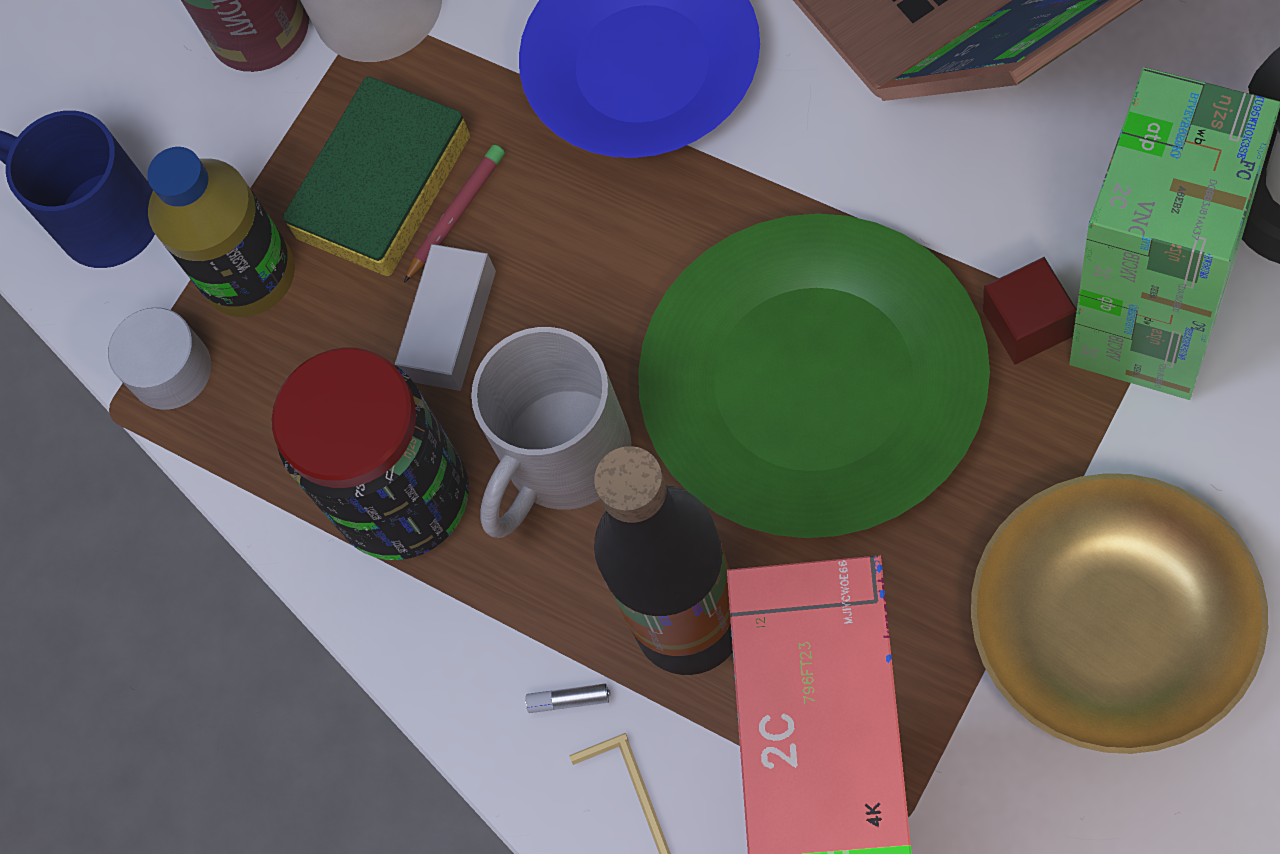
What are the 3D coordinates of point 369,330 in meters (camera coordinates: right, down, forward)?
(-0.159, -0.057, 1.222)

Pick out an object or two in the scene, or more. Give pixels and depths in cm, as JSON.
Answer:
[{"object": "sponge", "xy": [377, 175], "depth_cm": 122.7}, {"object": "bowl", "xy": [1119, 613], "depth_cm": 109.7}]

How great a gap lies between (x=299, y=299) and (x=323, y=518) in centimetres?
14.0

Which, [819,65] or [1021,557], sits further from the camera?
[819,65]

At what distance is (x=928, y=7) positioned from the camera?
1234 mm

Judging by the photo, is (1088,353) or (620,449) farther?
(1088,353)

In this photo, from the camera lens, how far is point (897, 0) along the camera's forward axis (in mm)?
1240

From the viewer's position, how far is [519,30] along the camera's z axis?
128.3cm

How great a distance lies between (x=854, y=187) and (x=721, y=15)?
5.43 inches

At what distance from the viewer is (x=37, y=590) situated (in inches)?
85.27

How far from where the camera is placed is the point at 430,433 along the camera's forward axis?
108.5cm

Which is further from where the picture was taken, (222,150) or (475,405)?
(222,150)

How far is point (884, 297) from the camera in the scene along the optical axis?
1177mm

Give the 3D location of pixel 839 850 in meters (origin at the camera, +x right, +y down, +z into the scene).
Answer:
(0.074, 0.157, 0.773)

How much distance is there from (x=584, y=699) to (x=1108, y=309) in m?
0.34

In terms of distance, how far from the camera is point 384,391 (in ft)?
3.48

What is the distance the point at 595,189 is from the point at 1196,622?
426mm

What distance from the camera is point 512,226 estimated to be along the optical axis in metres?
1.23
